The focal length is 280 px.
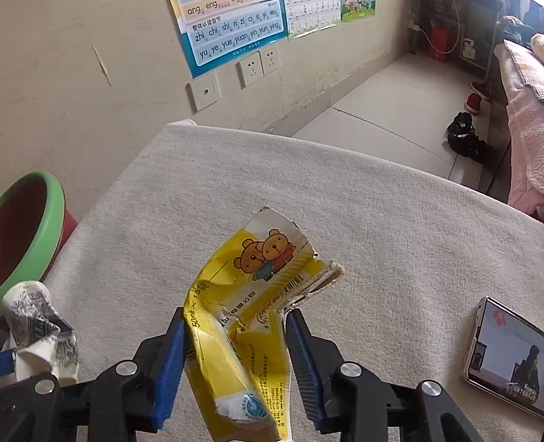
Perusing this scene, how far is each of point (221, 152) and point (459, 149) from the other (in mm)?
1093

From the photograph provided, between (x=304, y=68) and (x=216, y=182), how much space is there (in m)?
0.856

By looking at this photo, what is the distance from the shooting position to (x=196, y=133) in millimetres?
352

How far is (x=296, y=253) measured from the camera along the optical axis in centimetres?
12.0

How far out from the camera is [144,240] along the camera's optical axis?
9.92 inches

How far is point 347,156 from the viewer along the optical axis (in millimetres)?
302

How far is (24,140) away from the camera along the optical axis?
35.7 centimetres

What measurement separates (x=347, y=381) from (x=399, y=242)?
18.6 centimetres

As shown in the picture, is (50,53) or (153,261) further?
(50,53)

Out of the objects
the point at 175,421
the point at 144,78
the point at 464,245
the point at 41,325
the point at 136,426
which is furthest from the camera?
the point at 144,78

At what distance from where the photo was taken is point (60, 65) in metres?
0.349

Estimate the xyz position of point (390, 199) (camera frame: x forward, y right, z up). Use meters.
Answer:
(0.262, 0.118, 0.023)

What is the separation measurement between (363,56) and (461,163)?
0.739 meters

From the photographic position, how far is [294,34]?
0.799 m

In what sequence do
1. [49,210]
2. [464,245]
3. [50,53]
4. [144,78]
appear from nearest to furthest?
[464,245], [49,210], [50,53], [144,78]

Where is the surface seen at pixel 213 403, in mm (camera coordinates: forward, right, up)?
(84, -19, -65)

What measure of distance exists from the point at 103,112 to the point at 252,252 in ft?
1.800

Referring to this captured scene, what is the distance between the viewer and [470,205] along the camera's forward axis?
0.821 ft

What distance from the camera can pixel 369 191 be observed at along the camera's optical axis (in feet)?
0.883

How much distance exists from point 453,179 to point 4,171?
51.28 inches

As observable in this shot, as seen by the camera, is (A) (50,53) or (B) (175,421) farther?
(A) (50,53)

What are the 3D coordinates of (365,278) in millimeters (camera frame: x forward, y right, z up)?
(214, 76, -44)

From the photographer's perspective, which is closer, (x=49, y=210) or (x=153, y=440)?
(x=153, y=440)
